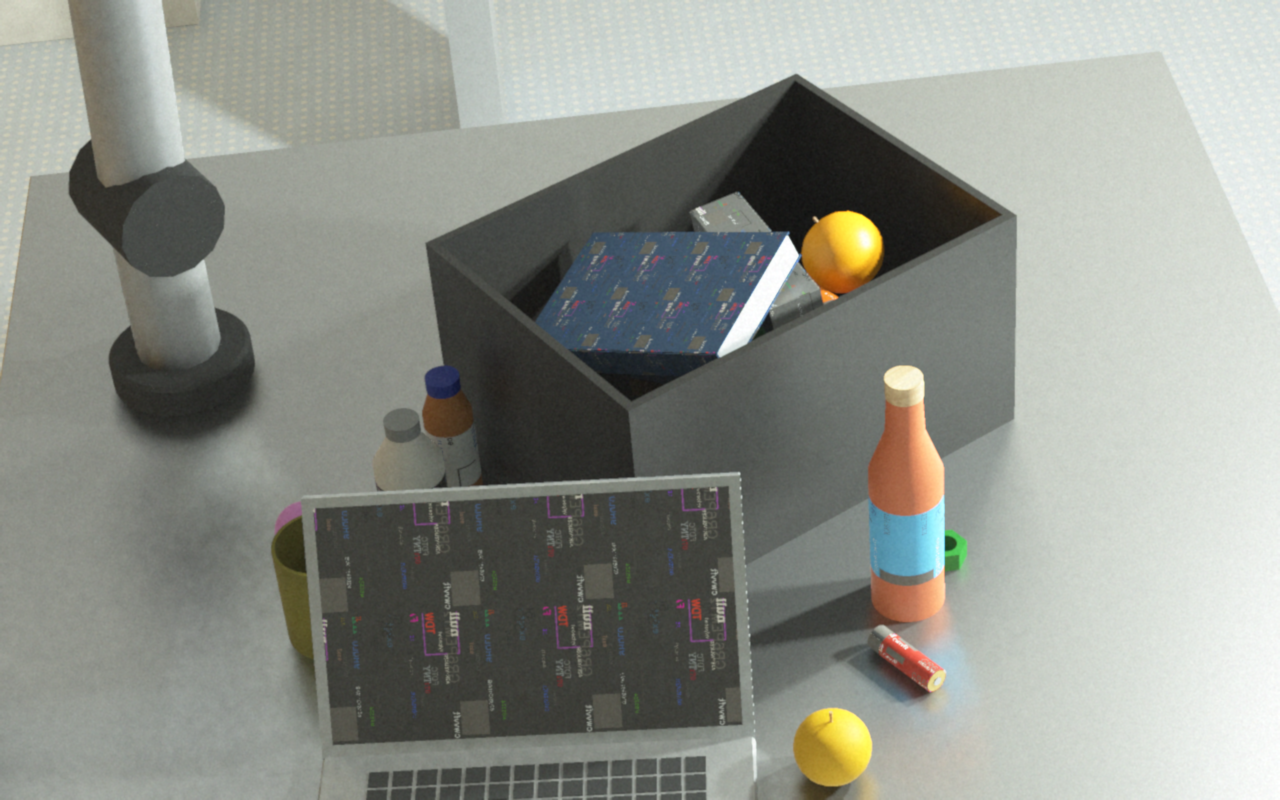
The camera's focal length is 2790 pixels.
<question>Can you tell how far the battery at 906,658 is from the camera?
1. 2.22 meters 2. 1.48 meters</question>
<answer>1</answer>
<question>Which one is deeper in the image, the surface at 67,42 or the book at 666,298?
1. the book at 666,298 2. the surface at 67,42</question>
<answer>2</answer>
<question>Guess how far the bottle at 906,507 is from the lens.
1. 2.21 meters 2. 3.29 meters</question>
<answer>1</answer>
